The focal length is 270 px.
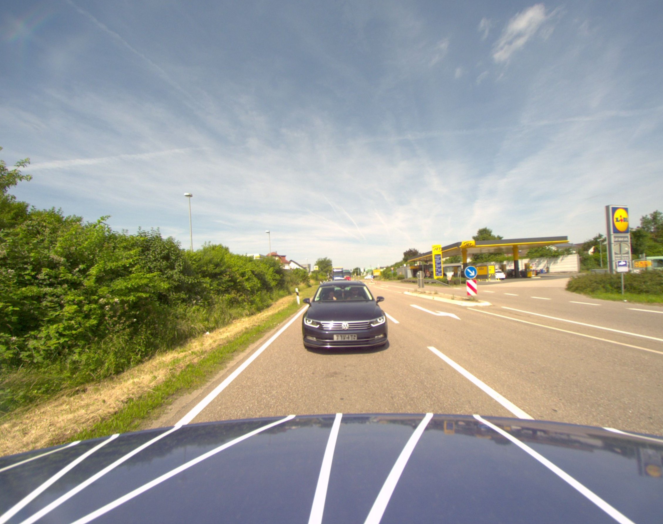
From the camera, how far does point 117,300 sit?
6824 mm

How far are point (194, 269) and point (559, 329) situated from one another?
1401 cm

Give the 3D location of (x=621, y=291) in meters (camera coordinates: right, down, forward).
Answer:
(15.92, 1.65, 14.10)

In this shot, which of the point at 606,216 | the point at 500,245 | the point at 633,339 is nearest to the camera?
the point at 633,339

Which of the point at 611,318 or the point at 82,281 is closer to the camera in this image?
the point at 82,281

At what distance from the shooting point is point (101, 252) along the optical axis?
782 centimetres

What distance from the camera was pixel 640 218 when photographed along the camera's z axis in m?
57.5

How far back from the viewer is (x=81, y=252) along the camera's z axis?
6.55 m

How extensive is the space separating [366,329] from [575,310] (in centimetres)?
1086

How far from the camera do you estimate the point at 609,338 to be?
20.2ft

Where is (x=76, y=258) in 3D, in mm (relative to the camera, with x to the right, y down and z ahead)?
(-6126, -58, 6650)

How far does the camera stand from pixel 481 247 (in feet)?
130

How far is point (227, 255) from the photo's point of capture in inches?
708

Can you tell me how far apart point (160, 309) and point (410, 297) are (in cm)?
1501

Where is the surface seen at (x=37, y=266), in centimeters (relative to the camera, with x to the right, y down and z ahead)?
(-663, 13, 625)

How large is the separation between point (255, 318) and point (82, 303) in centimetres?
832

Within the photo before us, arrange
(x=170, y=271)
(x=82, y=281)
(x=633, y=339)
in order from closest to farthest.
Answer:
(x=633, y=339) → (x=82, y=281) → (x=170, y=271)

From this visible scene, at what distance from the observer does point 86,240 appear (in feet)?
26.3

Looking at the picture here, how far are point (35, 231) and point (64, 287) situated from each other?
186 centimetres

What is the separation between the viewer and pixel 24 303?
5.52 meters

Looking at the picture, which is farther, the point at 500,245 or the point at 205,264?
the point at 500,245

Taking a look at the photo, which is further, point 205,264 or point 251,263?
point 251,263

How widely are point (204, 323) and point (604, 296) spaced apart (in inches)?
809
